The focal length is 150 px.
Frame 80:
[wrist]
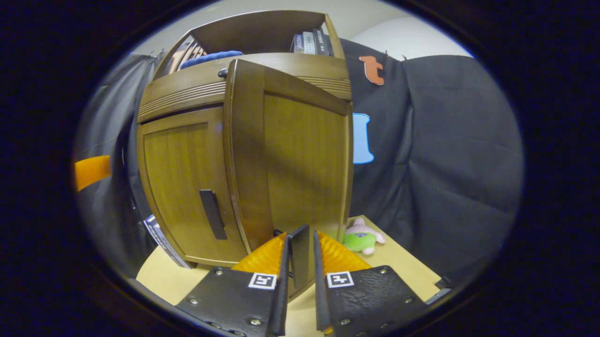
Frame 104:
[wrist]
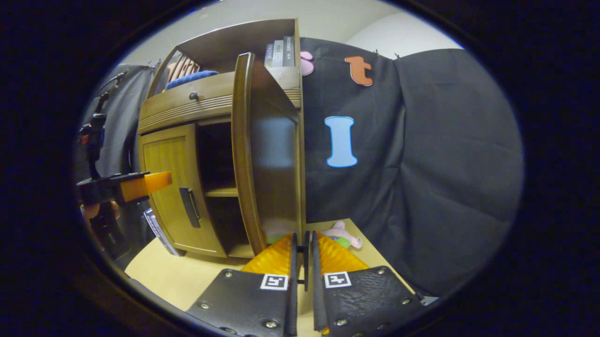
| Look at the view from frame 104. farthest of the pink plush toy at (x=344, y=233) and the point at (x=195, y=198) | pink plush toy at (x=344, y=233) |
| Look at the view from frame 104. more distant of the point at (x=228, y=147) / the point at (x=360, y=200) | point at (x=360, y=200) |
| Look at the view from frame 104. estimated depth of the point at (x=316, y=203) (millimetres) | 850 |
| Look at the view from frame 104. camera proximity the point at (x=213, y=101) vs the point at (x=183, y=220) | point at (x=213, y=101) |
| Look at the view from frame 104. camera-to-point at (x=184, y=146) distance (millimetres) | 300 |
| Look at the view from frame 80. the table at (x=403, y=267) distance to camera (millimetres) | 351 |
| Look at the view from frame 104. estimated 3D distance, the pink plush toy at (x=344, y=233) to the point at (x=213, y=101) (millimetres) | 678 |
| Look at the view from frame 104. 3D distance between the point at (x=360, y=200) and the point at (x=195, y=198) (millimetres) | 868 |
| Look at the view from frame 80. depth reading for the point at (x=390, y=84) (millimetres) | 701 |
